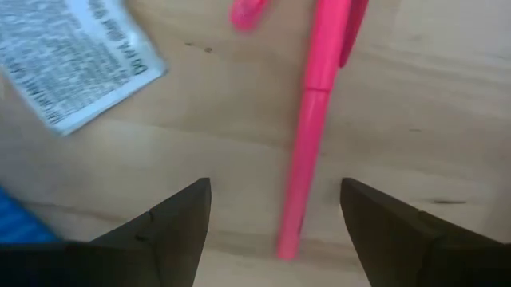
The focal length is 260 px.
Turning the camera which way, left or right, would succeed in moving the pink marker located at 339,13 toward the centre of the frame?
Right.
Would choosing the white printed tag located at 81,59 be an error if the request was for whichever of the white printed tag located at 81,59 and the pink marker located at 339,13 is further right in the image?
Yes.
If the goal is to get the white printed tag located at 81,59 nearer the photo's vertical midline, should I tap its right or left side?
Left.
After applying np.flipud to the image, which would appear lower, the white printed tag located at 81,59 or the pink marker located at 339,13?
The pink marker.
